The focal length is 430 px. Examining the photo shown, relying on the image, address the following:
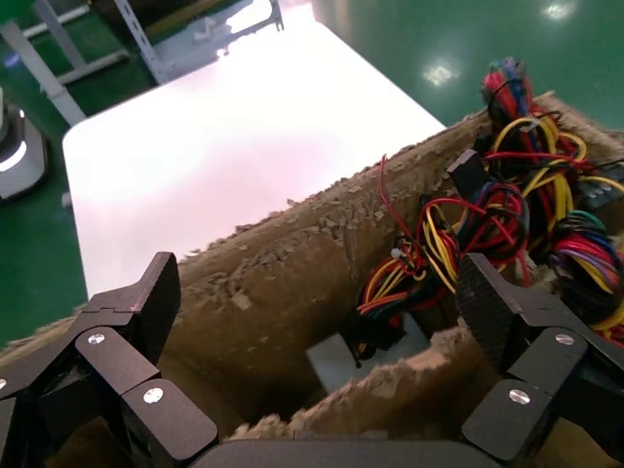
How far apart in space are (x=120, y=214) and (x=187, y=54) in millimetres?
992

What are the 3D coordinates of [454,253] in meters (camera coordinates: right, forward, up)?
(0.076, 0.231, -0.010)

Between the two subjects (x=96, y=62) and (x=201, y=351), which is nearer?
(x=201, y=351)

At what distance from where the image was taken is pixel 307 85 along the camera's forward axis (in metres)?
0.78

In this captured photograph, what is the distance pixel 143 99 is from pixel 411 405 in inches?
32.64

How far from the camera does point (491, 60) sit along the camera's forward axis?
1670 mm

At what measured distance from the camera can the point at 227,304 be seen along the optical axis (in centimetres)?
26.4

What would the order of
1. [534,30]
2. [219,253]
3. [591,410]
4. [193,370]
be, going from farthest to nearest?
[534,30]
[193,370]
[219,253]
[591,410]

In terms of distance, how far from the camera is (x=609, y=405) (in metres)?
0.09

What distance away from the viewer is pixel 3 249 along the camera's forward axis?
157.5cm

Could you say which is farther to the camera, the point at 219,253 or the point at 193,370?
the point at 193,370

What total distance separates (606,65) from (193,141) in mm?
1527

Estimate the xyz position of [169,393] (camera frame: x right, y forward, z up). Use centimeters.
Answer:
(-2.8, 8.1, -3.1)

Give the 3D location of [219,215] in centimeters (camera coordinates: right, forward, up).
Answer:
(-14.0, 63.6, 2.7)

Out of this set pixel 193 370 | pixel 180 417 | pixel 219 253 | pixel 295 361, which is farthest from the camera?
pixel 295 361

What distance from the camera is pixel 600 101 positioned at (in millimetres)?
1454

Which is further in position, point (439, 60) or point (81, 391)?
point (439, 60)

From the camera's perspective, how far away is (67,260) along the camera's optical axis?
147.7 cm

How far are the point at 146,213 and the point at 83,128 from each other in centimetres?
31.9

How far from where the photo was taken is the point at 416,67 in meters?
1.73

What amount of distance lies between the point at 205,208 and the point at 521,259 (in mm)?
509

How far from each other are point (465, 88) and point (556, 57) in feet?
1.14

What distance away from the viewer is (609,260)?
0.20 meters
